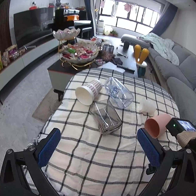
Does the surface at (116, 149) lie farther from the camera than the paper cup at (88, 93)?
no
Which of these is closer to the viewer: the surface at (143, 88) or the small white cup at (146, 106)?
the small white cup at (146, 106)
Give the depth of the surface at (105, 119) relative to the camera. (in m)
~0.248 m
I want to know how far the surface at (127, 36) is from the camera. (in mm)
~1995 mm
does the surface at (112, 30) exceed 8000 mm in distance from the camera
no
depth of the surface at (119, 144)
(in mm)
~252 mm
